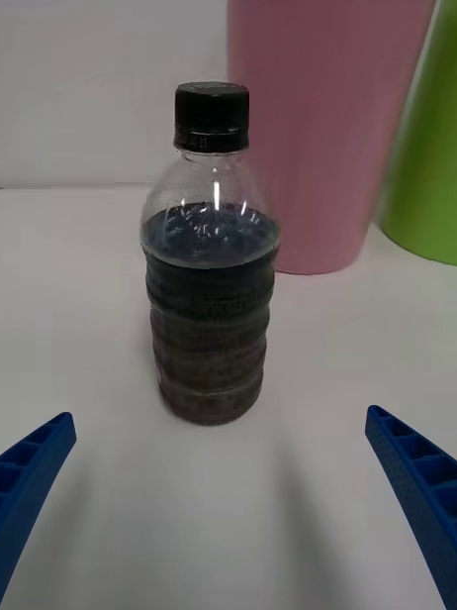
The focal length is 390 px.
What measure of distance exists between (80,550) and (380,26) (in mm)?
347

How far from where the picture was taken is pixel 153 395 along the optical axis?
10.02 inches

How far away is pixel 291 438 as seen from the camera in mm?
230

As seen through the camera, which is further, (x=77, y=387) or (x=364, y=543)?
(x=77, y=387)

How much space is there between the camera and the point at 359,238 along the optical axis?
14.80 inches

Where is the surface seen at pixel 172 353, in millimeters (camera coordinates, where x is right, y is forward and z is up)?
(-30, 208, -26)

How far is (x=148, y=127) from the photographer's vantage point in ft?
1.660

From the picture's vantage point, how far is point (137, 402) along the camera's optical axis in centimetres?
25.0

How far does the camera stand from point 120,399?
9.87 inches

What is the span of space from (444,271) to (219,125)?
32.7cm

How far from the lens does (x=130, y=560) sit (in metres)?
0.176

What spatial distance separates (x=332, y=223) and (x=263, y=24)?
0.518ft

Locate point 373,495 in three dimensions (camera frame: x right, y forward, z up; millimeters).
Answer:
(76, 202, -100)

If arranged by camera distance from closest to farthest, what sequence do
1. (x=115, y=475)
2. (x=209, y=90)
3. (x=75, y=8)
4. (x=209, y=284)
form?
(x=209, y=90)
(x=209, y=284)
(x=115, y=475)
(x=75, y=8)

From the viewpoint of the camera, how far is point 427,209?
1.264ft

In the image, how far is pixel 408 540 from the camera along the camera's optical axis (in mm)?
184

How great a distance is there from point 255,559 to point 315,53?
0.996 ft

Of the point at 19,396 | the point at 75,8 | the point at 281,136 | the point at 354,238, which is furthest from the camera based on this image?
the point at 75,8

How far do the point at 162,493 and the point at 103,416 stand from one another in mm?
65

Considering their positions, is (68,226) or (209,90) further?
(68,226)

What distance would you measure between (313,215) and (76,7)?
36.0 centimetres

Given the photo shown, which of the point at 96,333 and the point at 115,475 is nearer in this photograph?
the point at 115,475

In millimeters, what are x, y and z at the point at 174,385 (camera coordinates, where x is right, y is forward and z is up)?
(-31, 225, -47)
